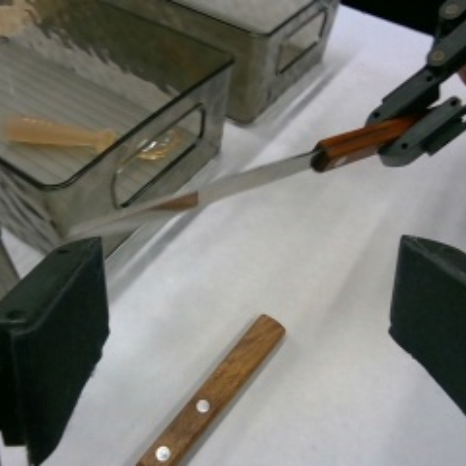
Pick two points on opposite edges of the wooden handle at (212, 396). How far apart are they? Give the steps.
Physical size ~ 1.4 cm
Opposite edges: (200, 386), (224, 406)
Apparent size = sqrt((224 - 200)**2 + (406 - 386)**2) = 31 px
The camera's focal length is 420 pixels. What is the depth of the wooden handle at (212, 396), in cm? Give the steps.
Distance = focal length * physical size / apparent size = 420 * 1.4 / 31 = 19.0 cm
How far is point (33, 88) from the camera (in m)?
0.35
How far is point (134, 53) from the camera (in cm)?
31.3
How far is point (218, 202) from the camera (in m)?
0.29
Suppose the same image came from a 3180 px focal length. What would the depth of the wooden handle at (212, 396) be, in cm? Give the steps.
Distance = focal length * physical size / apparent size = 3180 * 1.4 / 31 = 143.6 cm
